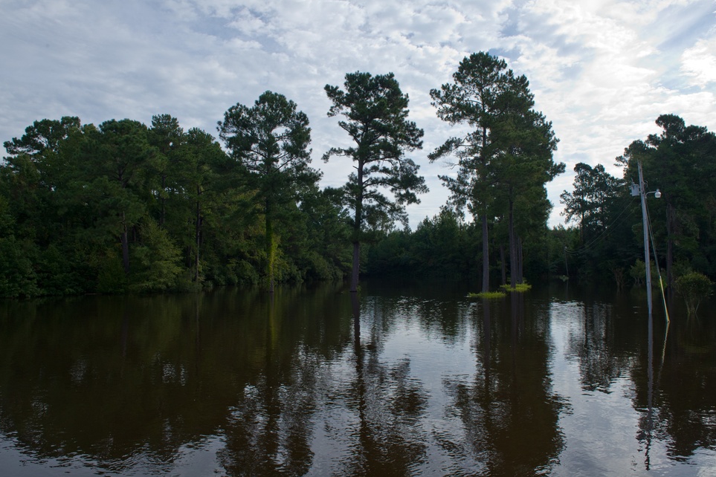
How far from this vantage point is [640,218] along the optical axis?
5459 cm

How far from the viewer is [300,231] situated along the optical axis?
5172cm

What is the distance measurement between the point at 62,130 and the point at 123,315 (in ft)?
114

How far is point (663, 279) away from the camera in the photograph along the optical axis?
135 feet

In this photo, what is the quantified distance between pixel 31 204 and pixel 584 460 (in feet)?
130

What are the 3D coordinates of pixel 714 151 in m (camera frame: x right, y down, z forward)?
(30.26, -7.37, 40.25)

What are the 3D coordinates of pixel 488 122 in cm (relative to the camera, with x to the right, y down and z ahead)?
(839, -747, 3043)

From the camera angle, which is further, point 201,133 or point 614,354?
point 201,133

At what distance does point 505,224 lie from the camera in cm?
4477

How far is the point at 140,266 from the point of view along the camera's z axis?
33847mm

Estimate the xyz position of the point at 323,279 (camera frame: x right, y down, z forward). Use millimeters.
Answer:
(-5317, 6255, 71503)

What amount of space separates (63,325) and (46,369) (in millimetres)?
8112

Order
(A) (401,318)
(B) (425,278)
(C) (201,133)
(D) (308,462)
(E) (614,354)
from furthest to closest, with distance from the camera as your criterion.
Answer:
(B) (425,278)
(C) (201,133)
(A) (401,318)
(E) (614,354)
(D) (308,462)

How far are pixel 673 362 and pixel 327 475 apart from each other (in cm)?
966

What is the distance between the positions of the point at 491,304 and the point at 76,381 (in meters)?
21.1

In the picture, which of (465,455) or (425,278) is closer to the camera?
(465,455)

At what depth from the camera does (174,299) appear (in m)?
30.2

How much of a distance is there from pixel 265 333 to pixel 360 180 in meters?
20.9

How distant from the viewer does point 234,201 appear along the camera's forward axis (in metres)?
43.3

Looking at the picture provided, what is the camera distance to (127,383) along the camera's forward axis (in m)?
9.36

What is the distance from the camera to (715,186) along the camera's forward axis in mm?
33418

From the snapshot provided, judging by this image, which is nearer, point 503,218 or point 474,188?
point 474,188

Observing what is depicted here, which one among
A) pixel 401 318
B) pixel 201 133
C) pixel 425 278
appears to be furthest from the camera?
pixel 425 278
